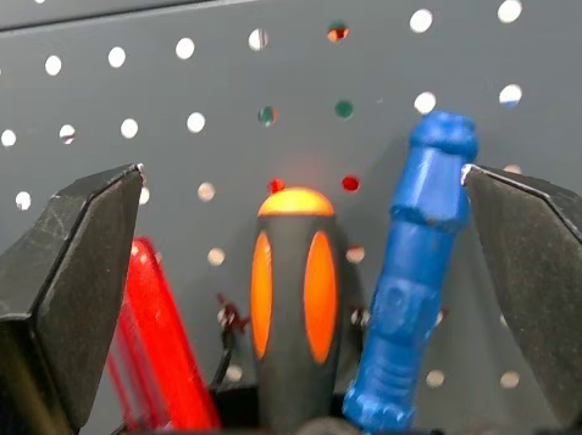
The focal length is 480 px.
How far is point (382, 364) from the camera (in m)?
0.142
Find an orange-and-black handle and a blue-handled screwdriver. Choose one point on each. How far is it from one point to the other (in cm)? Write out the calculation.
Orange-and-black handle: at (289, 289), depth ≈ 15.4 cm
Blue-handled screwdriver: at (419, 266), depth ≈ 14.1 cm
Difference in the image plane ≈ 3.9 cm
Depth difference = 15.4 − 14.1 = 1.3 cm
Straight-line distance = √(difference in the image plane² + depth difference²) = √(3.9² + 1.3²) = 4.1 cm
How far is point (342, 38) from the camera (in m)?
0.162
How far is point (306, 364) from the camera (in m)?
0.149
